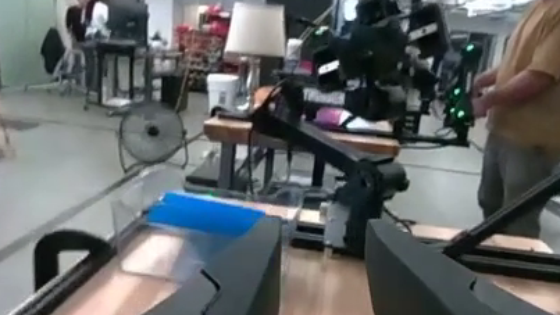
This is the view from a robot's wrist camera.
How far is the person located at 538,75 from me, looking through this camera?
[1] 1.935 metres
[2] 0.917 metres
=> 1
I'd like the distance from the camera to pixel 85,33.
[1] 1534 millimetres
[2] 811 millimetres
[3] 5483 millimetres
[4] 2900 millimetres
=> 3
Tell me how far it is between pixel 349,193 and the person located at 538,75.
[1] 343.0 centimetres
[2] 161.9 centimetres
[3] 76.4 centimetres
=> 2
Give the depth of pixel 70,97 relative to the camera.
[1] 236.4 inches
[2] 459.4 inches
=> 1
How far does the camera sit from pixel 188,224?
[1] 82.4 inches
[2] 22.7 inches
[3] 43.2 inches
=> 2
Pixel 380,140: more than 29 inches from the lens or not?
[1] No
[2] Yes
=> 2
